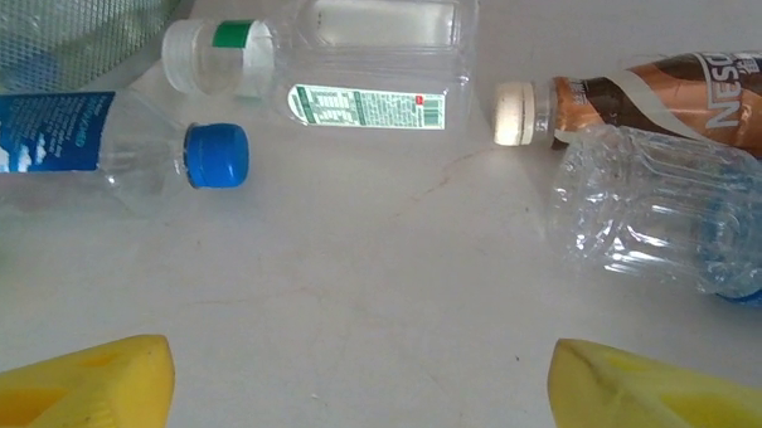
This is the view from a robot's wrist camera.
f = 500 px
Q: If the robot visits the brown bottle at (x=661, y=98) first and then the blue-capped bottle at (x=83, y=142), which way does it travel between them, left or right?
A: Left.
Q: If the brown bottle at (x=661, y=98) and the white-capped bottle at (x=359, y=61) were swept leftward together in the camera's view, which of the white-capped bottle at (x=359, y=61) or the brown bottle at (x=661, y=98) would be at the back, liable to be bumped from behind?
A: The brown bottle.
Q: Sweeping a ruler's edge bottom-to-top across the picture, which object does it meet first, the blue-capped bottle at (x=83, y=142) or the white-capped bottle at (x=359, y=61)?
A: The blue-capped bottle.
Q: With scissors working up from the picture's bottom, which of the white-capped bottle at (x=359, y=61) or the blue-capped bottle at (x=83, y=142) do they reach first?
A: The blue-capped bottle.
